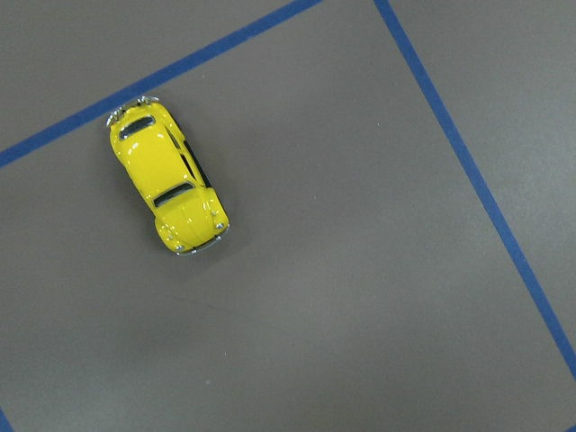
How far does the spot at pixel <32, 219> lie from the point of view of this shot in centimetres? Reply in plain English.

About 29.2 centimetres.

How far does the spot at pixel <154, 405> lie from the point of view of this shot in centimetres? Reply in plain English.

About 29.5 centimetres.

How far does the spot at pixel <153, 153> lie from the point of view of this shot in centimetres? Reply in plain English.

About 27.3 centimetres.

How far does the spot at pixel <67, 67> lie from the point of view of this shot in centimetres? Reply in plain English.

About 29.7 centimetres.

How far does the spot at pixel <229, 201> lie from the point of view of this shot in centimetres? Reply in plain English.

About 30.2 centimetres.

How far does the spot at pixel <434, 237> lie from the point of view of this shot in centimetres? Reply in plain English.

About 31.2 centimetres.

